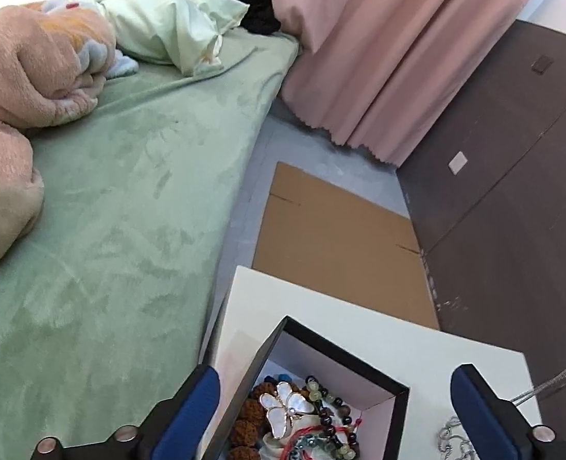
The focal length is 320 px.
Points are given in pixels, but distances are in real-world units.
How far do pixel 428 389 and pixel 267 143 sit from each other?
126.3 cm

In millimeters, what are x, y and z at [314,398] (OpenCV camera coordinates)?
(18, 109, 184)

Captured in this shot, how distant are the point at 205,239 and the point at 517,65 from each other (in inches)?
57.53

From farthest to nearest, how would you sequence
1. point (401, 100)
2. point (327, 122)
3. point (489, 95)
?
point (327, 122) > point (401, 100) > point (489, 95)

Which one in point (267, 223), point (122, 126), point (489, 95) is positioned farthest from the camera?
point (489, 95)

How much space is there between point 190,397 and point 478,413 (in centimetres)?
9.0

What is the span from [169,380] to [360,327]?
182 mm

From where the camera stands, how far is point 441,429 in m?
0.230

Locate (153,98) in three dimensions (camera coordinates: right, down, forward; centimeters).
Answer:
(-20.5, -20.7, 43.4)

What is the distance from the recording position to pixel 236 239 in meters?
0.924

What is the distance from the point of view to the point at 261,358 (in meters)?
0.171

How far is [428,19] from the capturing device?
106.2cm

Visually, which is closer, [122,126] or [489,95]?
[122,126]

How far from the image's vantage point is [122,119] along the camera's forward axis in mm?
371

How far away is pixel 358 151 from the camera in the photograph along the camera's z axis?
1.697 metres

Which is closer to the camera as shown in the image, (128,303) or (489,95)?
(128,303)

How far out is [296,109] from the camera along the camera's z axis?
60.32 inches

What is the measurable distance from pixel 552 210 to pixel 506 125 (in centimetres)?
46.4

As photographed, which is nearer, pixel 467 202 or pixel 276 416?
pixel 276 416

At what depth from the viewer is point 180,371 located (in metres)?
0.203

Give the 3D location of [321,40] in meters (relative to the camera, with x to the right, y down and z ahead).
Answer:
(0.130, -0.844, 1.216)

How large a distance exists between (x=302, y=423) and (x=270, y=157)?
3.978ft

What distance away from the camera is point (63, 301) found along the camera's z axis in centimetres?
19.2
